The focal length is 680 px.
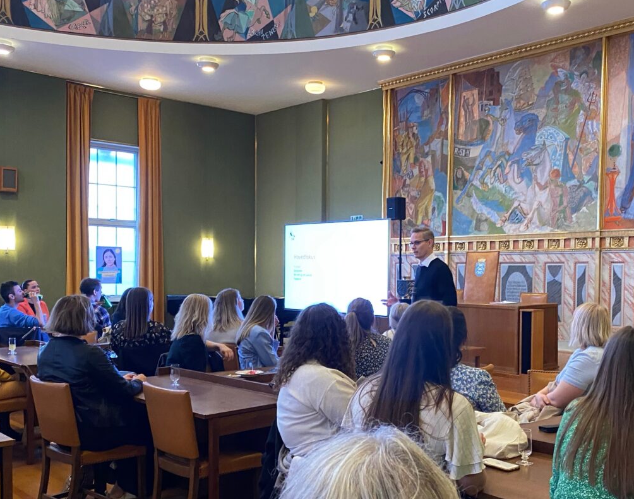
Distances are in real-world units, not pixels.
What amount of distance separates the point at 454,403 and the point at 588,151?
21.9 ft

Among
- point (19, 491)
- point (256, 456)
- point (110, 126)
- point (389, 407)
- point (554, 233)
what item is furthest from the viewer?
point (110, 126)

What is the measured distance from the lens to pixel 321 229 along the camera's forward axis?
10781 millimetres

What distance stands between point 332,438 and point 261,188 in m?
11.9

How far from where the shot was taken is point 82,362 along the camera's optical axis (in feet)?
13.3

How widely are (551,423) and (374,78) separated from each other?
25.3 ft

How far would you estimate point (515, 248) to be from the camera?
9.01 m

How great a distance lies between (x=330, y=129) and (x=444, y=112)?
2.38 metres

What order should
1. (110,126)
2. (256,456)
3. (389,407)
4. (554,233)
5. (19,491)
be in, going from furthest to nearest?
(110,126)
(554,233)
(19,491)
(256,456)
(389,407)

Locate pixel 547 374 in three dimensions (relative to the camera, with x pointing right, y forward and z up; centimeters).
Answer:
(158, 468, -86)

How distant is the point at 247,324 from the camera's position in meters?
5.30

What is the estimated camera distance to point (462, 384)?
3.51m

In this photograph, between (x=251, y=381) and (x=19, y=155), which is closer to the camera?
(x=251, y=381)

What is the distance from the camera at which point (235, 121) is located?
1258 centimetres

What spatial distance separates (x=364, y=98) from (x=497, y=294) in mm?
3982

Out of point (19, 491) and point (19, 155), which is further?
point (19, 155)

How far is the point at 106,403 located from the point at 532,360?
500 cm

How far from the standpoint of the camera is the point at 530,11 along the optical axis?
767 cm

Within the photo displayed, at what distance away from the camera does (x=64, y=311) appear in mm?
4091

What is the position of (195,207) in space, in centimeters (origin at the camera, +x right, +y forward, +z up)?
(-214, 1193, 74)

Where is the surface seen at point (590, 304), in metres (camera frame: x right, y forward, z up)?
(1.55, 3.89, -0.31)

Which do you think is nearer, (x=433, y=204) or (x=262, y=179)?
(x=433, y=204)

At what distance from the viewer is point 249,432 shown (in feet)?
14.1
